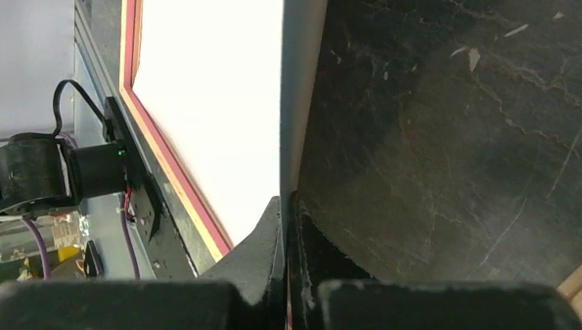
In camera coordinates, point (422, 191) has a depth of 183 millimeters.
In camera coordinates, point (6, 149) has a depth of 442 millimeters.
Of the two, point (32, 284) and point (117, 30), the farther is point (117, 30).
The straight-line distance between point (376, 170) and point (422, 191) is 27 millimeters.
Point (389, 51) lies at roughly 184 millimeters from the camera.
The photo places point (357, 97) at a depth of 204 millimeters.
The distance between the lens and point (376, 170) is 202 millimeters.
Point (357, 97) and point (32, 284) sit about 183 millimeters from each other.
